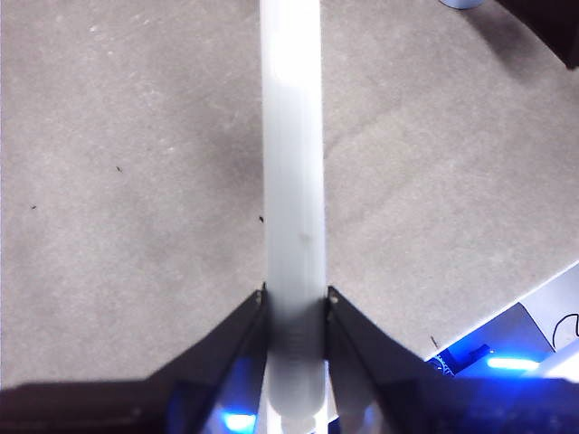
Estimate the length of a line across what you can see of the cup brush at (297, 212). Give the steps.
Actual size ≈ 1.7 cm
Edges: (264, 213), (324, 212)
Size in the image = √((324 − 264)² + (213 − 212)²) = 60 px
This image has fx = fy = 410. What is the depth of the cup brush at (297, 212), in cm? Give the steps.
Distance from the camera = focal length × actual size / size in the image = 410 × 1.7 / 60 = 11.6 cm
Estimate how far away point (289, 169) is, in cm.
11.4
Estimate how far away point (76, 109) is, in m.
0.348
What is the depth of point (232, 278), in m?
0.315
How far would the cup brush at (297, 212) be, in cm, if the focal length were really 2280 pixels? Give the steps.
Distance from the camera = focal length × actual size / size in the image = 2280 × 1.7 / 60 = 64.6 cm
